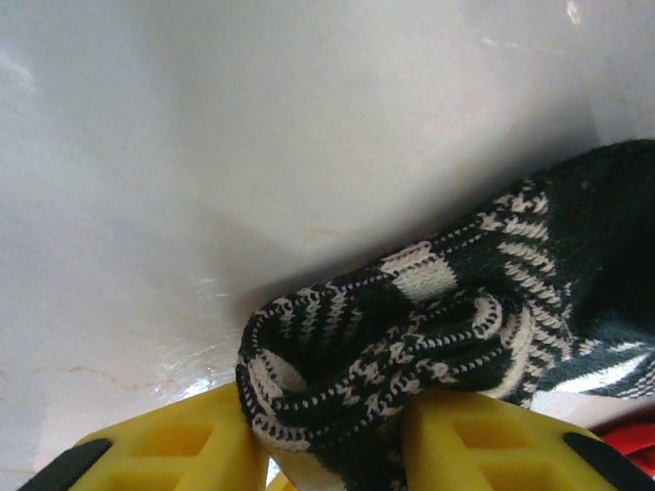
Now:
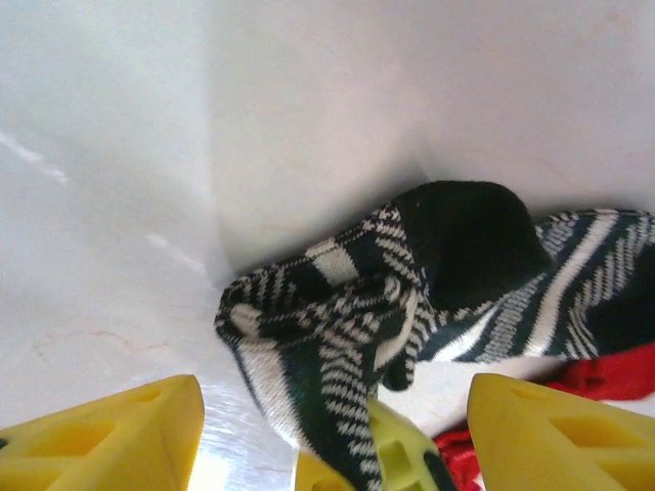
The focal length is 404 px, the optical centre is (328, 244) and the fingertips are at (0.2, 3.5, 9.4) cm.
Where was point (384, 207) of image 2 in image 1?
[520, 190]
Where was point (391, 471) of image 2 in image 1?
out of view
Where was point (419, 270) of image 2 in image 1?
[561, 286]
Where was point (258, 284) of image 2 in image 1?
[304, 311]
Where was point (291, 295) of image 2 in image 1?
[355, 324]
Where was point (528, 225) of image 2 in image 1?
out of view
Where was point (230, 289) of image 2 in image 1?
[261, 316]
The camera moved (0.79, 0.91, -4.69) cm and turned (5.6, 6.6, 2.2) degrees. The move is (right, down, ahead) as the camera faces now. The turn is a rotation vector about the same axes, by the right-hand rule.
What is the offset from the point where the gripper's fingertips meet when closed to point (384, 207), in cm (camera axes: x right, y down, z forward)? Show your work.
Same point in image 1: (520, 190)
Lens distortion: small
Corrected for the turn = (520, 190) rotated by (-5.6, -6.6, -2.2) degrees = (463, 225)
Disparity in x = 463 − 384 = 79 px
Pixels from centre = 463 − 328 = 135 px
Depth = (focal length × move right − pixels from centre × move ahead) / disparity = (404 × 0.79 − 135 × (-4.69)) / 79 = (319.16 − (-633.15)) / 79 = 952.31 / 79 = 12.1 cm
Right of the camera = (x − centre x) × depth / focal length = (384 − 328) × 12.1 / 404 = 1.7 cm
Down from the camera = (y − centre y) × depth / focal length = (207 − 244) × 12.1 / 404 = -1.1 cm
Offset = (right, down, depth) − fingertips = (1.7, -1.1, 12.1) − (0.2, 3.5, 9.4) = (1.5, -4.6, 2.7) cm
If I closed now, would that point be between the fingertips? no
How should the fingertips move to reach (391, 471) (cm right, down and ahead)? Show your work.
Same point in image 1: out of view, so can't triangulate
Depth ≈ 13.8 cm
Right of the camera = (x − centre x) × depth / focal length = (391 − 328) × 13.8 / 404 = 2.2 cm
Down from the camera = (y − centre y) × depth / focal length = (471 − 244) × 13.8 / 404 = 7.8 cm
Offset = (right, down, depth) − fingertips = (2.2, 7.8, 13.8) − (0.2, 3.5, 9.4) = (2.0, 4.3, 4.4) cm
If I closed now, would that point be between the fingertips? no
